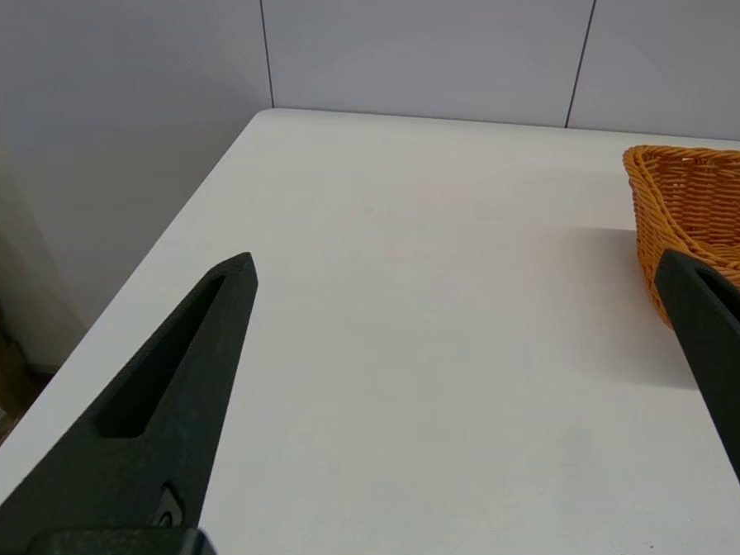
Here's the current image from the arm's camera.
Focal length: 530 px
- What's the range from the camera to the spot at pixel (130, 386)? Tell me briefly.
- Somewhere near 8.6 centimetres.
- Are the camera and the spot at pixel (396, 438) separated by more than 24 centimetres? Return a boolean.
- true
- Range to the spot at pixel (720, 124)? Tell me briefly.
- Roughly 67.2 centimetres from the viewpoint.
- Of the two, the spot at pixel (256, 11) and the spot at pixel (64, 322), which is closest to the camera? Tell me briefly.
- The spot at pixel (256, 11), I think.
